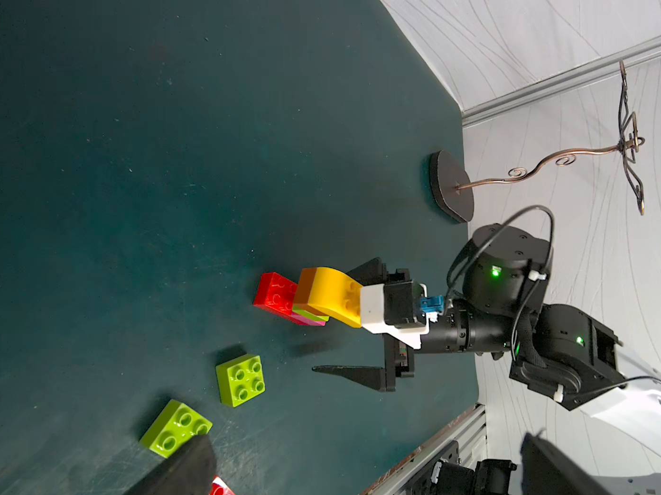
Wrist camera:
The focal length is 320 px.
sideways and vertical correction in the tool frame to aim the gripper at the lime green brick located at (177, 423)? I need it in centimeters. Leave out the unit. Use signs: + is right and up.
[-13.8, -10.3]
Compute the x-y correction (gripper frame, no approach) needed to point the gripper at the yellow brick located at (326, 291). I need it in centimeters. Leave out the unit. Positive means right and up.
[-3.6, -3.9]
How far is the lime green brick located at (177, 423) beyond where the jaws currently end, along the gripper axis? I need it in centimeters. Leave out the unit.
9.6
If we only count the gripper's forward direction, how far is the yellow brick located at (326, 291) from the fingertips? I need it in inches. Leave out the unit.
6.4
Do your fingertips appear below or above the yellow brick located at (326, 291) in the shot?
below
